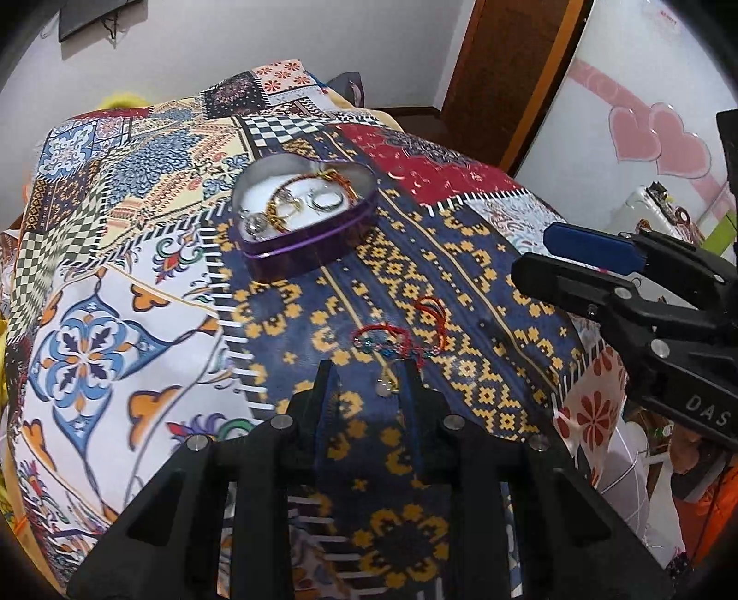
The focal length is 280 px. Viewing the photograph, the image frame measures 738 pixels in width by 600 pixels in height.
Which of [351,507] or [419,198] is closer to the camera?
[351,507]

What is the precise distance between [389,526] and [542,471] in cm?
7.6

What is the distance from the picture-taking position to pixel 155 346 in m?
0.127

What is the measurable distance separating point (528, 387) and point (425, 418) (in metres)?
0.087

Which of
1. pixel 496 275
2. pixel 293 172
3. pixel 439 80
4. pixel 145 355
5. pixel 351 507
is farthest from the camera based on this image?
pixel 439 80

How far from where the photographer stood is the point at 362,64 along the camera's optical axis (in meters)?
1.244

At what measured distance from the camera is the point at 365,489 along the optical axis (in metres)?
0.102

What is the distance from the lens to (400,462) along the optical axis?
0.110 meters

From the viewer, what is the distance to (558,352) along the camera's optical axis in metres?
0.147

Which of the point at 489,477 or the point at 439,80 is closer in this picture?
the point at 489,477

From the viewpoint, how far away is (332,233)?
0.512 feet

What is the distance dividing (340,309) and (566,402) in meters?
0.146

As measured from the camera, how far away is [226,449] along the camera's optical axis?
0.063 meters

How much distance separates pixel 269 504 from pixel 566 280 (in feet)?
0.387

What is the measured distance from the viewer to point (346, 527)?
0.090 m

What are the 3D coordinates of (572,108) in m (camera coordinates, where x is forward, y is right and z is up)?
(0.657, 0.740, 0.695)

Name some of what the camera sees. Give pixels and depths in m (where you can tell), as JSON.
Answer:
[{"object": "white cabinet", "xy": [646, 93]}, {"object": "purple heart-shaped tin", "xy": [305, 240], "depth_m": 0.150}, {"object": "bedspread", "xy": [139, 286], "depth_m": 0.151}]

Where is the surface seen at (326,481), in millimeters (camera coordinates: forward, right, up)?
(103, -19, -79)
